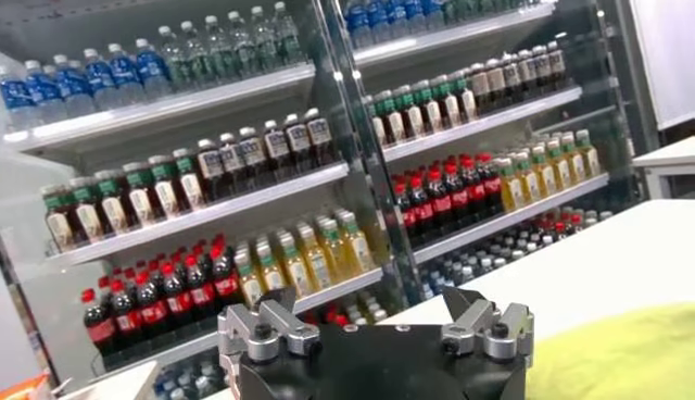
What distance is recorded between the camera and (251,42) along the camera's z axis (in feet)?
3.653

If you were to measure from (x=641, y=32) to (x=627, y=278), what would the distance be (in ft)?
7.806

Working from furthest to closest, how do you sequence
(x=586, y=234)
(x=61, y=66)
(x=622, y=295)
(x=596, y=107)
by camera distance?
(x=596, y=107) > (x=61, y=66) > (x=586, y=234) > (x=622, y=295)

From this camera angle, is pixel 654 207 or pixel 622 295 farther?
pixel 654 207

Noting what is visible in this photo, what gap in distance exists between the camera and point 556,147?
1.347 metres

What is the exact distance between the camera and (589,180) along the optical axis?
53.49 inches

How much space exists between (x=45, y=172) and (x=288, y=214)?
78.1 cm

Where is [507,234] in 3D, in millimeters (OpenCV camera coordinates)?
(676, 120, 1507)

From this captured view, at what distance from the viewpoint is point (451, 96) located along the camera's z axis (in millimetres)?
1253

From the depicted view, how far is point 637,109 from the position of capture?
2142mm

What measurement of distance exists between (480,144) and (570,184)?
419 millimetres

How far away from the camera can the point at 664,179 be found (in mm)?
1201

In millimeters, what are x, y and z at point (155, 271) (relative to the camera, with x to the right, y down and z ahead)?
(-588, 200, 1092)

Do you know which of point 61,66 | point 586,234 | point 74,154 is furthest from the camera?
point 74,154

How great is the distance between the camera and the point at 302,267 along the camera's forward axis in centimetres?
112.8

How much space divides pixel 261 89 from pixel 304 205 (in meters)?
0.487

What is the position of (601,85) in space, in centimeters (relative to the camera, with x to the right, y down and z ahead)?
(93.5, -44.3, 130.8)

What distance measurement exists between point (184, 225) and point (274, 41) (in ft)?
2.080

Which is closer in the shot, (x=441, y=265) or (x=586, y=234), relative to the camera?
(x=586, y=234)

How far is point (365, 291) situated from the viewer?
4.369ft

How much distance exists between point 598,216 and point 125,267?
6.000 feet

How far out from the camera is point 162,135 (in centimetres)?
128.6

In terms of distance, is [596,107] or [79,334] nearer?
[79,334]
